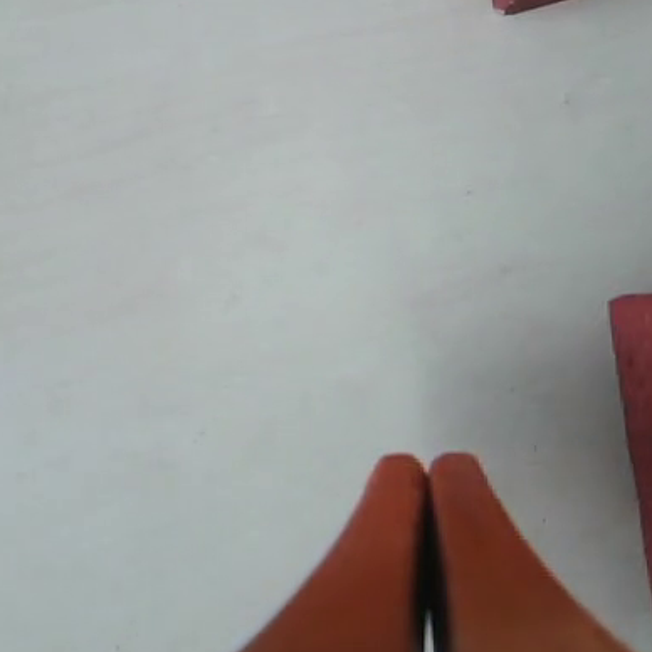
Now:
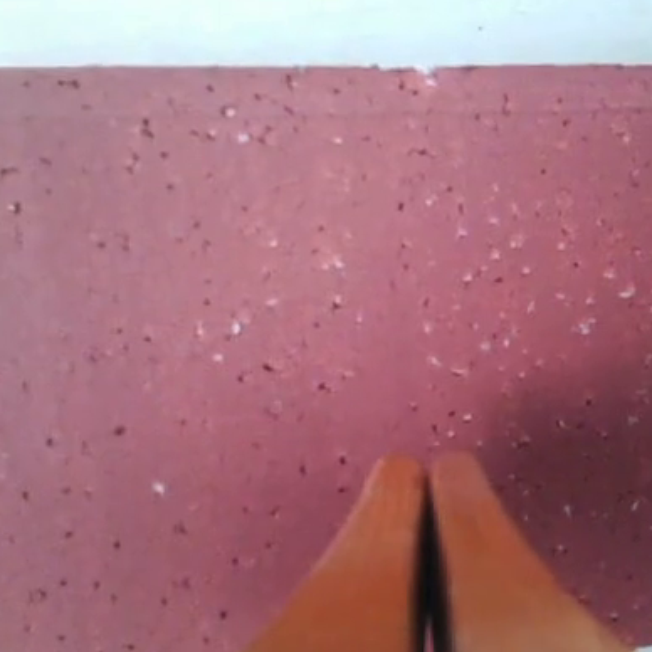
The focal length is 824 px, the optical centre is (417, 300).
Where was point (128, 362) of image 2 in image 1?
out of view
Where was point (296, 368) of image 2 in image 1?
out of view
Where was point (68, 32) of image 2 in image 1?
out of view
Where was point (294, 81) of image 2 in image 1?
out of view
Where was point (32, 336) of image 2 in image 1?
out of view
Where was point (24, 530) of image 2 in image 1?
out of view
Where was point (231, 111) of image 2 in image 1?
out of view
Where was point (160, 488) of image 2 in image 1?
out of view
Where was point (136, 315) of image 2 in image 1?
out of view
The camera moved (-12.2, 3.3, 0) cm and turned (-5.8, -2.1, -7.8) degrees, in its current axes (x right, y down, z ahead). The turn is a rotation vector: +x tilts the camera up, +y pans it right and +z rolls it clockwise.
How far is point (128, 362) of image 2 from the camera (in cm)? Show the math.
Same point in image 1: out of view, so can't triangulate
Depth by eye ≈ 14.9 cm
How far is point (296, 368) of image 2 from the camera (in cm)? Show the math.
Same point in image 1: out of view, so can't triangulate
Depth by eye ≈ 15.6 cm
